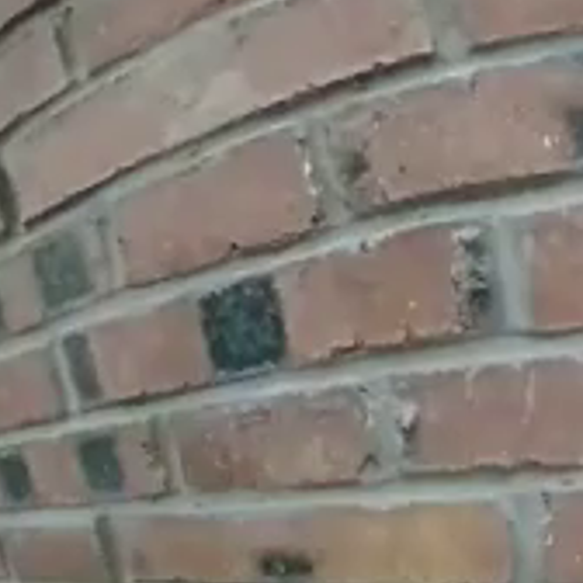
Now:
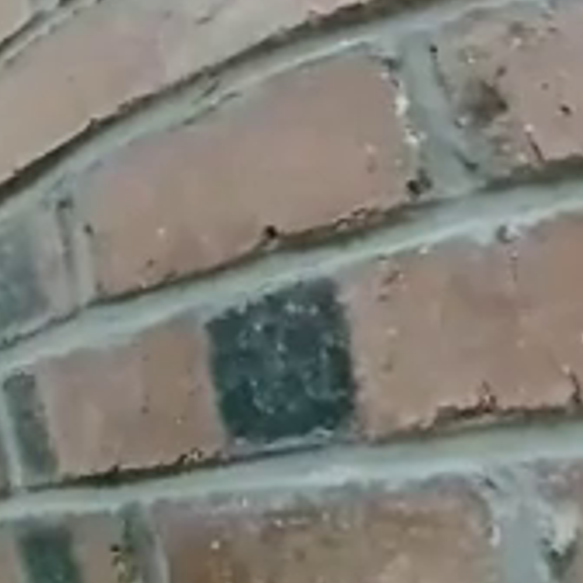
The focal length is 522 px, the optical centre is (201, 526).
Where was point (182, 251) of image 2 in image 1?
[181, 256]
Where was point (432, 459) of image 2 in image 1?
[331, 377]
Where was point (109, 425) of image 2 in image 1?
[138, 366]
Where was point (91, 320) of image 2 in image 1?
[124, 299]
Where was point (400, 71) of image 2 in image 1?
[307, 146]
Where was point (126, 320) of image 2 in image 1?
[147, 299]
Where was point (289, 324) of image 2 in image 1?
[247, 301]
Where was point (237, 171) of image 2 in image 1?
[212, 208]
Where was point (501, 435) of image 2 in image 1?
[370, 361]
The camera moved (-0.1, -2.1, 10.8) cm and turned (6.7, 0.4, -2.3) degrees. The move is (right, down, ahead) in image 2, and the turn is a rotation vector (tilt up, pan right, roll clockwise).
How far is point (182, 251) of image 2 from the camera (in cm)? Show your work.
Same point in image 1: (181, 256)
Lens distortion: too large to triangulate
Estimated depth ~ 14.8 cm
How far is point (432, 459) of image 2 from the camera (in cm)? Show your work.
Same point in image 1: (331, 377)
Lens distortion: too large to triangulate
Estimated depth ~ 13.3 cm
